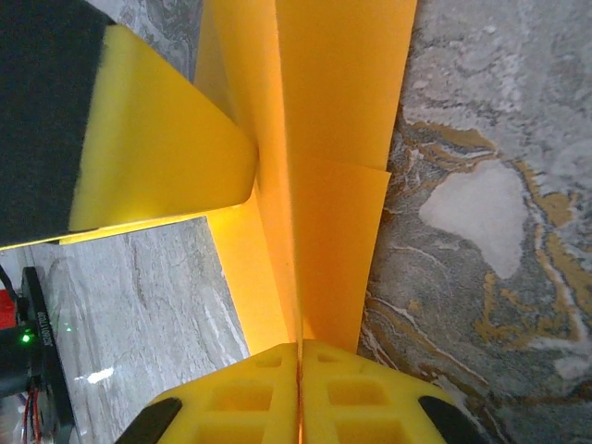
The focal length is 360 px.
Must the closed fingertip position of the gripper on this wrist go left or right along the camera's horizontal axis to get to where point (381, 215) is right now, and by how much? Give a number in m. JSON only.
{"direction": "right", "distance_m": 0.019}

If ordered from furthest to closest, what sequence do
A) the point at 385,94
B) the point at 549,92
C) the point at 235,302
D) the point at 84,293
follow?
the point at 84,293, the point at 235,302, the point at 385,94, the point at 549,92

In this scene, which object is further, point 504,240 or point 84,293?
point 84,293

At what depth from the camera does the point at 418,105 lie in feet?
0.254

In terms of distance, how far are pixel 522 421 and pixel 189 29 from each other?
0.544 ft

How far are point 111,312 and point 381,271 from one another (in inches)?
7.60

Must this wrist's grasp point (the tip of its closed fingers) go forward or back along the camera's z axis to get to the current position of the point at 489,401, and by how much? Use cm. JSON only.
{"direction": "back", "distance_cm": 2.6}

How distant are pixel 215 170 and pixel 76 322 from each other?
0.264 m

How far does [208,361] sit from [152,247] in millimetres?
65

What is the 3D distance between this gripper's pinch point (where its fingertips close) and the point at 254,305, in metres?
0.028

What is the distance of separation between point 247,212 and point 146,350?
0.370 feet

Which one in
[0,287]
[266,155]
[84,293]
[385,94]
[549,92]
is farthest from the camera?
[0,287]

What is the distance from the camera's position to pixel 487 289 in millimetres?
68

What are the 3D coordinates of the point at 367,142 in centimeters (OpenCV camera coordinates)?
(1.6, -1.8, 8.3)

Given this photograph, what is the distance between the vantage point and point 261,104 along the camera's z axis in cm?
10.4

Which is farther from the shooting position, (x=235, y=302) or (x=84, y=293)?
(x=84, y=293)

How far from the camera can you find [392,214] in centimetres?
8.2

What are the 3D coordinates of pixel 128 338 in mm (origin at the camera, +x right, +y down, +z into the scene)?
(-93, 64, 198)

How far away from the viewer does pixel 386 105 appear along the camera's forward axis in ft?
0.265

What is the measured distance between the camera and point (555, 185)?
60mm

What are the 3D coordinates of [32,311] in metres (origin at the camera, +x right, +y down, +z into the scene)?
(-0.267, 0.090, 0.361)

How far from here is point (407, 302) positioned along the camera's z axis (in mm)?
79

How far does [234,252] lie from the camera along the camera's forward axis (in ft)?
0.401

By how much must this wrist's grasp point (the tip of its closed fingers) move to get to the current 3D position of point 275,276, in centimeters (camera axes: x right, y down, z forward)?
(-0.8, -1.9, 1.4)

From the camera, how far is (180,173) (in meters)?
0.072

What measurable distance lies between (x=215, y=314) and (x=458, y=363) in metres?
0.089

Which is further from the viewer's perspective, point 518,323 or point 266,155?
point 266,155
